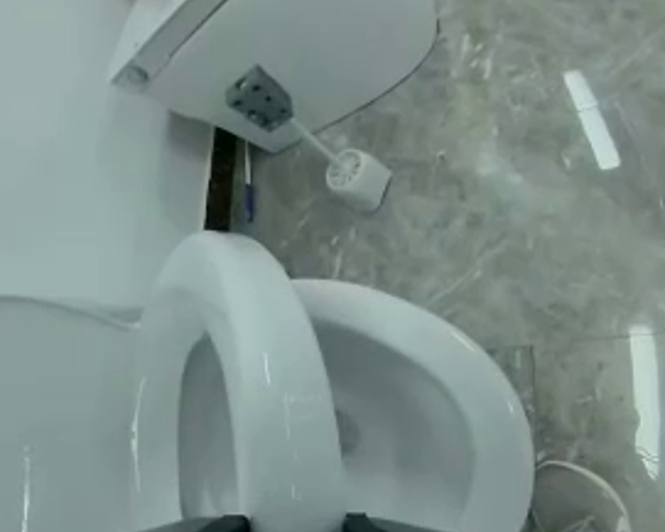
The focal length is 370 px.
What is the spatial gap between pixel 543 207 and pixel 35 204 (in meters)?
1.01

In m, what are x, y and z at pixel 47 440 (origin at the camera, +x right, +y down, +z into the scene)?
(-0.366, 0.211, 0.361)

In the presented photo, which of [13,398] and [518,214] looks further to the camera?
[518,214]

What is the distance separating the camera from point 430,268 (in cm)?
70.0

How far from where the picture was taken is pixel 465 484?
211mm

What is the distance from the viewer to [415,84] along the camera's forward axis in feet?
2.77

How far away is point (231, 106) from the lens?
0.57 meters

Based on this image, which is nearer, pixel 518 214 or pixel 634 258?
pixel 634 258

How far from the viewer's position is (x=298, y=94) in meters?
0.87

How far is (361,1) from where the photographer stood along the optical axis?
677mm

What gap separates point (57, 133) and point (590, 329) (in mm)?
1158

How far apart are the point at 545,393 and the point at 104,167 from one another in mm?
1066

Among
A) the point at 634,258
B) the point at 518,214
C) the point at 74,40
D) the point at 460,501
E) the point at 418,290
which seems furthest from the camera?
the point at 74,40

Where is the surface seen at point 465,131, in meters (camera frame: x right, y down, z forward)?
(0.264, -0.274, 0.732)

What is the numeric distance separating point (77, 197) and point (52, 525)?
0.72m

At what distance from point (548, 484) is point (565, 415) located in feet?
0.35

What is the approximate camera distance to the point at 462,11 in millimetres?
813

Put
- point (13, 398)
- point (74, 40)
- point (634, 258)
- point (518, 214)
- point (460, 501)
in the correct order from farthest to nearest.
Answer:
1. point (74, 40)
2. point (518, 214)
3. point (634, 258)
4. point (13, 398)
5. point (460, 501)

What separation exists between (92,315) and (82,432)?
161 millimetres

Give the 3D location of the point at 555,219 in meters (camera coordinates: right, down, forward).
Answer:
(0.368, -0.086, 0.584)

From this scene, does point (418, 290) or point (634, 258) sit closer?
point (634, 258)

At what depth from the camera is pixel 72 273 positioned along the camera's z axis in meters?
0.73

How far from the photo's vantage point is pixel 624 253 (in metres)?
0.50
